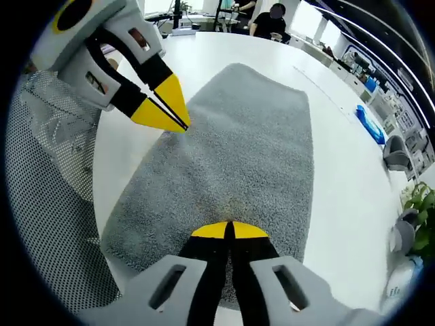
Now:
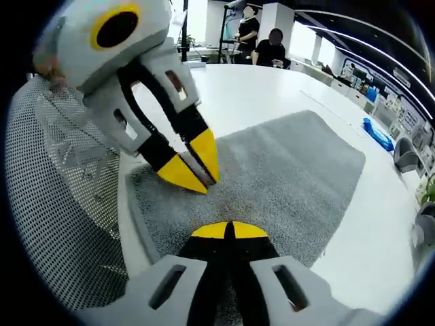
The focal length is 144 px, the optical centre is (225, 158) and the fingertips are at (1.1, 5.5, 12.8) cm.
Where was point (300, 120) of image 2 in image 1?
[287, 96]
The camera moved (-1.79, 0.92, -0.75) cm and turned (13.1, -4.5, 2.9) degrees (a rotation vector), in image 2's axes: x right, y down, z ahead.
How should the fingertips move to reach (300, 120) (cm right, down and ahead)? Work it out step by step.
Same point in image 1: (287, 96)
Lens distortion: too large to triangulate
Estimated depth ≈ 26.5 cm
Right of the camera ≈ 15.7 cm
Down from the camera ≈ -7.9 cm
From the fingertips = (right, down, depth) - fingertips = (15.7, -7.9, 26.5) - (1.1, 5.5, 12.8) = (14.6, -13.4, 13.7) cm
Would closing now pinch that exact spot? no
